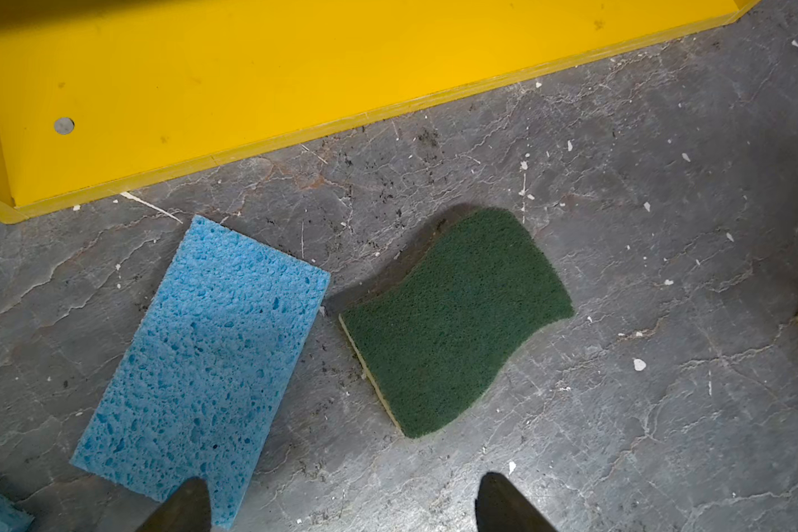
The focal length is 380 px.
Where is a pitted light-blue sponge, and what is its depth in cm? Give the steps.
Pixel: (194, 392)
Opposite edges: (133, 339), (279, 402)
Span in the image = √((279 - 133)² + (402 - 339)²) = 159 px
Actual span ≈ 7.4 cm
Distance from the camera = focal length × actual span / span in the image = 380 × 7.4 / 159 = 17.7 cm
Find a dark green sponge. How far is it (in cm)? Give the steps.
Pixel: (437, 334)
Opposite edges: (373, 385), (542, 253)
Span in the image = √((542 - 373)² + (385 - 253)²) = 214 px
Actual span ≈ 11.2 cm
Distance from the camera = focal length × actual span / span in the image = 380 × 11.2 / 214 = 19.9 cm
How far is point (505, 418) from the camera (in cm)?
20.6
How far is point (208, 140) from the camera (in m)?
0.208
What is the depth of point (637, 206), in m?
0.243
